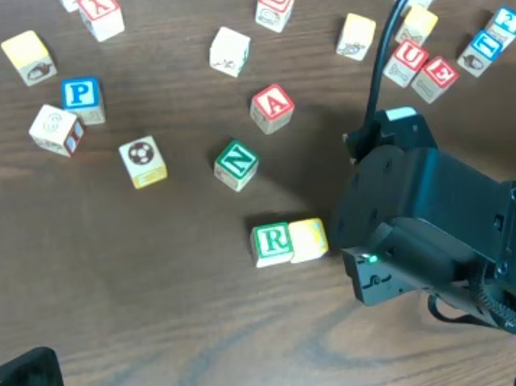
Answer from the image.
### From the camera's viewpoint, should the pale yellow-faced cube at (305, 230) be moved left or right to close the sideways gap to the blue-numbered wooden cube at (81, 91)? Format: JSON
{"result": "left"}

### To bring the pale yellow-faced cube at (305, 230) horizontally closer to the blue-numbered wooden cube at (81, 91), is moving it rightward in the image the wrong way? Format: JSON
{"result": "yes"}

